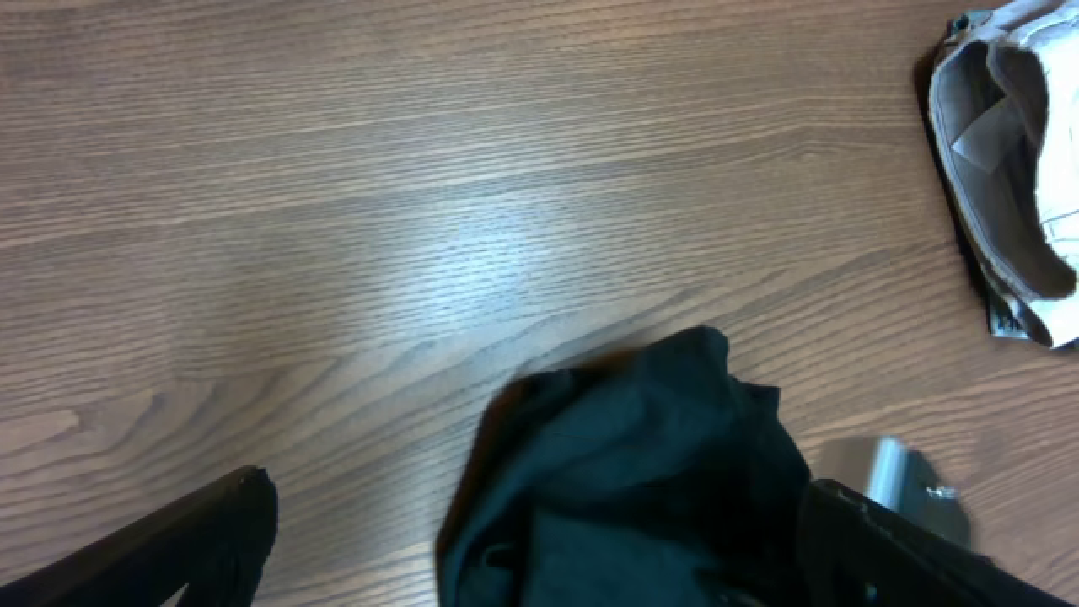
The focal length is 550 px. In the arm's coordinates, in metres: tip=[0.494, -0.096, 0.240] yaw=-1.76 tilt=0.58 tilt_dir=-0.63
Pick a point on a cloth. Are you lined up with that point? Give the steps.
Cloth: pixel (643, 474)
Going straight down, the gripper lands at: (428, 384)
Gap right in the picture ≈ 0.122 m
Gap up in the picture ≈ -0.051 m
Picture right, in the arm's axes = (cos(yaw), sin(yaw)) = (cos(-1.76), sin(-1.76)) = (-0.188, -0.982)
Picture up, in the arm's axes = (-sin(yaw), cos(yaw)) = (0.982, -0.188)
Move = gap right * picture right + gap up * picture up = 0.122 * (-0.188, -0.982) + (-0.051) * (0.982, -0.188) = (-0.073, -0.110) m
Target = tip + move = (0.494, -0.096) + (-0.073, -0.110) = (0.421, -0.206) m
Length of the move = sqrt((-0.073)^2 + (-0.110)^2) = 0.132 m
Lined up (within 0.02 m)? 0.132 >= 0.02, so no
